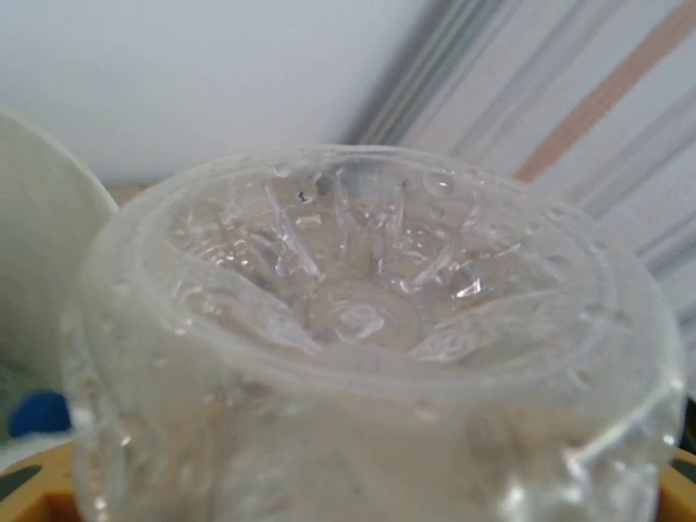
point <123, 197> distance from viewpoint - 24.1 inches.
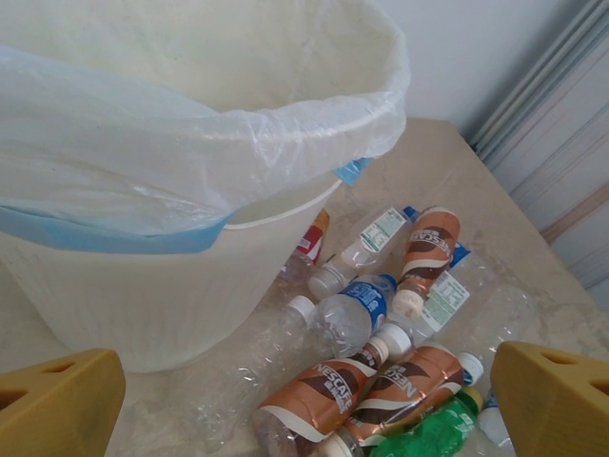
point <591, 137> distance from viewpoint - 26.6 inches.
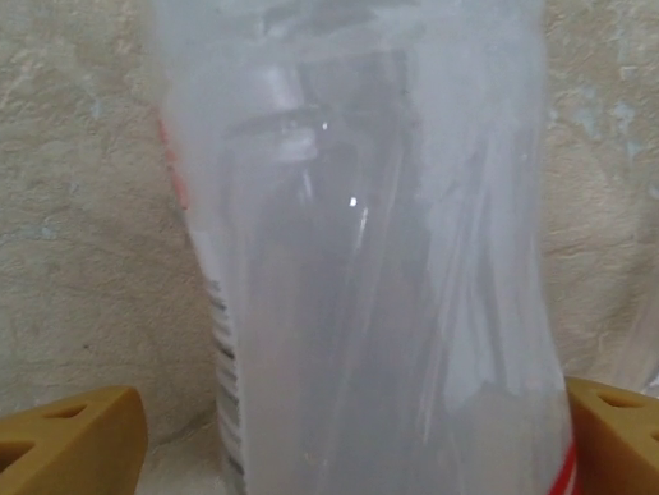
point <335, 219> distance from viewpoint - 3.8 inches.
